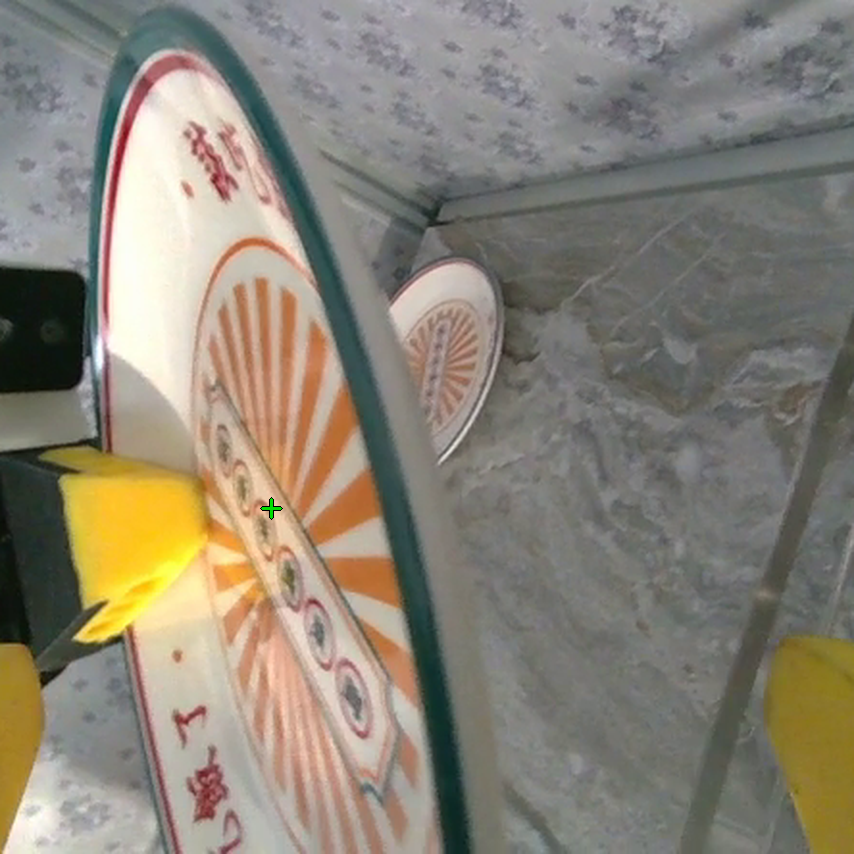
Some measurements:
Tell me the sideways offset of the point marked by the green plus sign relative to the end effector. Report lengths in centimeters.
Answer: Left by 2.4 centimetres.
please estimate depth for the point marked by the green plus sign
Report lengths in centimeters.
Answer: 14.2 centimetres.
